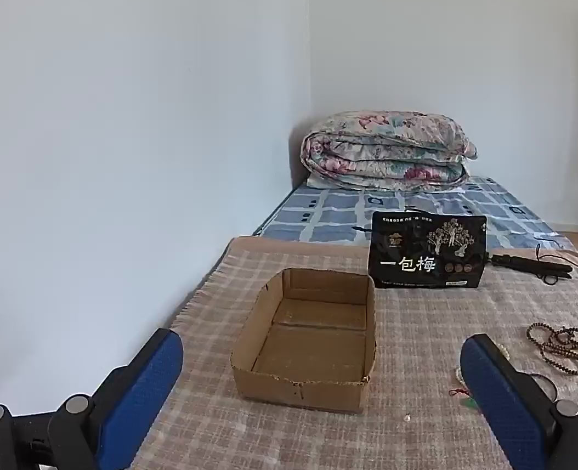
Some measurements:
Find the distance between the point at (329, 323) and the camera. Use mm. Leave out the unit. 539
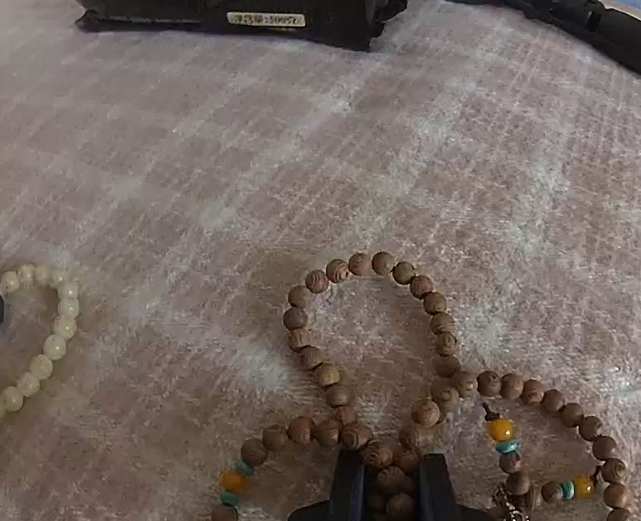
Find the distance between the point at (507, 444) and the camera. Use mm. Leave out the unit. 113
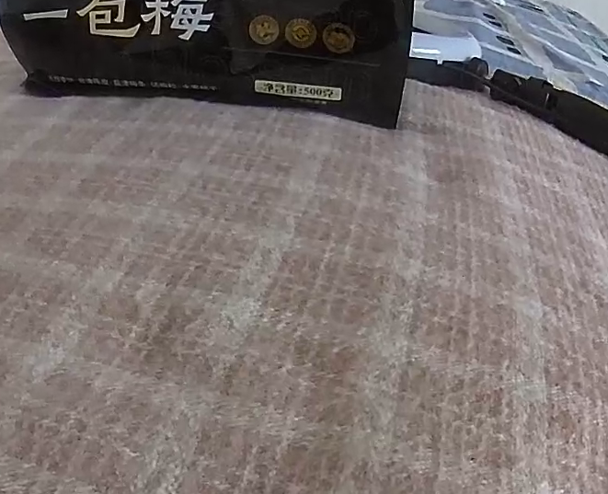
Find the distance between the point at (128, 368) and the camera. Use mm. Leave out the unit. 153
